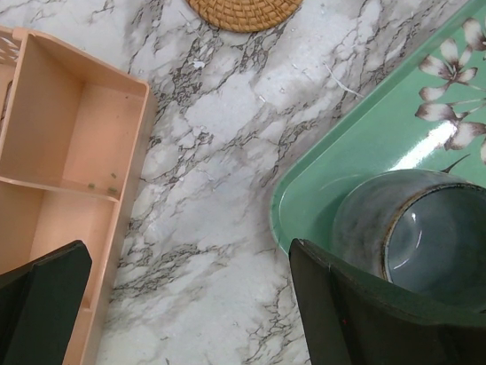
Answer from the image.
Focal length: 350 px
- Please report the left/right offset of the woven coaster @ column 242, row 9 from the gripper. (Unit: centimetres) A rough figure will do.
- Right by 4 centimetres
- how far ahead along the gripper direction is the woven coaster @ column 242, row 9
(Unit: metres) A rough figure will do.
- 0.21 metres
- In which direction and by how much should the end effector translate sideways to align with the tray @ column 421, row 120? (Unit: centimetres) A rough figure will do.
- Right by 18 centimetres
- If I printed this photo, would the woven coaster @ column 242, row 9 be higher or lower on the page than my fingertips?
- Higher
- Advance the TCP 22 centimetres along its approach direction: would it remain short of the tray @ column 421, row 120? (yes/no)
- No
